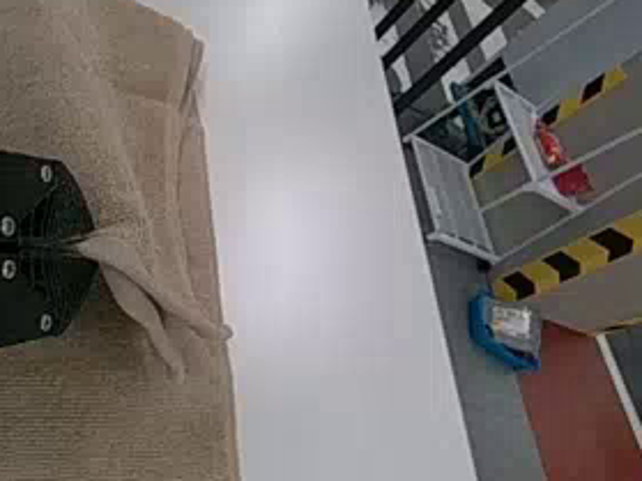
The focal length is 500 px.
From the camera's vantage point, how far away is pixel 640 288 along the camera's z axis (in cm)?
224.8

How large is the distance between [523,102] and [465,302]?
0.862 m

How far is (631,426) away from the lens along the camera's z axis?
247.7 cm

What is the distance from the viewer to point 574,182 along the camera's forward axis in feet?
6.252

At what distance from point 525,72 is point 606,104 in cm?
44.9

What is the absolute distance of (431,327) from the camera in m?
0.456

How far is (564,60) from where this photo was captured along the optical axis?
2330mm

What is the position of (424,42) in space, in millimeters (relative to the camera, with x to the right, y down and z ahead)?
(616, -1202, 3122)

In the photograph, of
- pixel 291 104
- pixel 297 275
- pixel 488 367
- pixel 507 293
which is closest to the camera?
pixel 297 275

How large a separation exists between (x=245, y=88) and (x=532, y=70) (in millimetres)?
2339

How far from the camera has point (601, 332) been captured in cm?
267.1

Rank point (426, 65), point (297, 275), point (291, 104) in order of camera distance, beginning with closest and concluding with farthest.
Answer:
point (297, 275)
point (291, 104)
point (426, 65)

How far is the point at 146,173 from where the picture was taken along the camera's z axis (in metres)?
0.301

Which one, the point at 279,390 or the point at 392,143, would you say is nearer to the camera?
the point at 279,390

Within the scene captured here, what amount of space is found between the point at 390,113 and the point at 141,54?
339 mm

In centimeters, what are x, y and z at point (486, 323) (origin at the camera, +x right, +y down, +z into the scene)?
(62.4, 31.7, 198.7)

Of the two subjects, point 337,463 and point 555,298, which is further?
point 555,298

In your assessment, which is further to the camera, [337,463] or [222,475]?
[337,463]

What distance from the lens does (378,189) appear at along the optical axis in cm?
51.3

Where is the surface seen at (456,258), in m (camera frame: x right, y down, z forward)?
(0.572, 0.079, 2.222)

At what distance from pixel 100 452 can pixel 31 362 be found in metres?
0.054

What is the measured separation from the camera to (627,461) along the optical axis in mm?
2299

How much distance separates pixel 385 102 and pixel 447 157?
194.4cm
